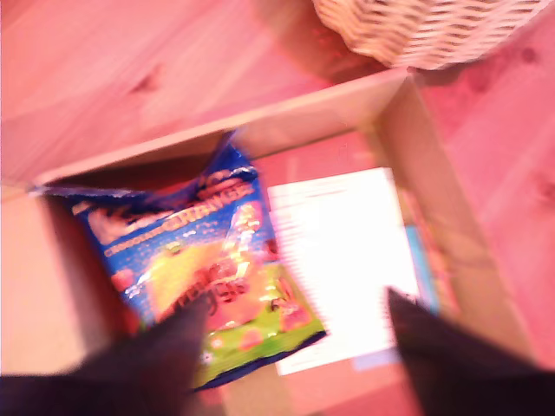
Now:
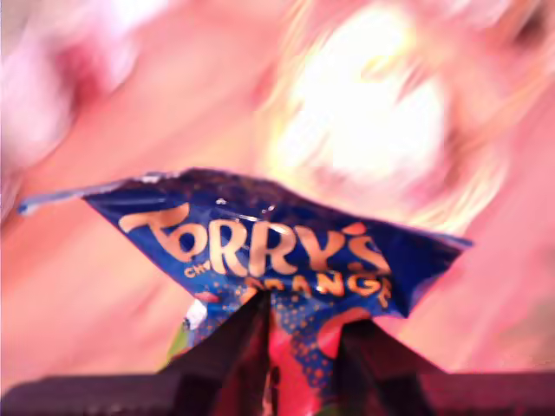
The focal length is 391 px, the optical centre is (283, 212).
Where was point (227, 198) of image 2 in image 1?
moved
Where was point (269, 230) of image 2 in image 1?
moved
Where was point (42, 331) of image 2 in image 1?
[27, 143]
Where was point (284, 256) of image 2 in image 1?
moved
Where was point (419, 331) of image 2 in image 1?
[499, 141]
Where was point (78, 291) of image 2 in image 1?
[64, 93]
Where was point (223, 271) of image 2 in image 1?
moved
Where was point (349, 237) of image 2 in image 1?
moved
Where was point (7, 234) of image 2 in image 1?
out of view
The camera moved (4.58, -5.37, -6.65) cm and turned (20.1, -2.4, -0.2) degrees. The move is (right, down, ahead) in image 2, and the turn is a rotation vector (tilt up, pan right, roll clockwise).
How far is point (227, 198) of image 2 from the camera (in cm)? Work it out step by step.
In image 1: it moved, so can't triangulate
Depth by eye ≈ 10.7 cm
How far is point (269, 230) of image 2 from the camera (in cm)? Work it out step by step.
In image 1: it moved, so can't triangulate
Depth by eye ≈ 10.5 cm
